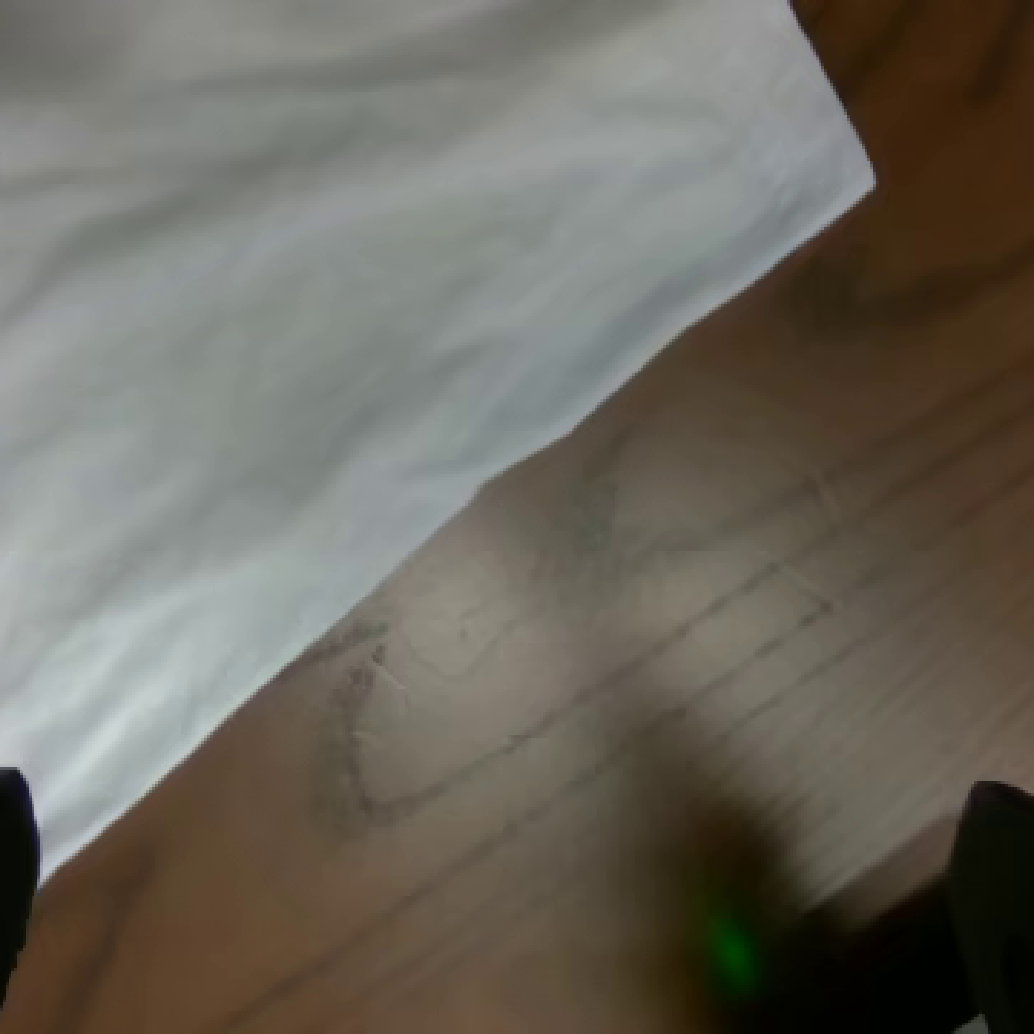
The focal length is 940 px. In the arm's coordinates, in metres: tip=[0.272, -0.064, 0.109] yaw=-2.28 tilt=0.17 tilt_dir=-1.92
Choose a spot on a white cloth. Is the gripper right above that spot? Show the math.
White cloth: pixel (104, 291)
Where the gripper would land: (411, 475)
Error right in the picture: about -0.059 m
Error up in the picture: about 0.041 m
Picture right, in the arm's axes = (cos(yaw), sin(yaw)) = (cos(-2.28), sin(-2.28)) = (-0.651, -0.759)
Picture up, in the arm's axes = (-sin(yaw), cos(yaw)) = (0.759, -0.651)
Move = error right * picture right + error up * picture up = -0.059 * (-0.651, -0.759) + 0.041 * (0.759, -0.651) = (0.070, 0.018) m
Goal = tip + move = (0.272, -0.064) + (0.070, 0.018) = (0.342, -0.046) m
Length of the move = sqrt(0.070^2 + 0.018^2) = 0.072 m
Lined up (within 0.02 m)? 0.072 >= 0.02, so no
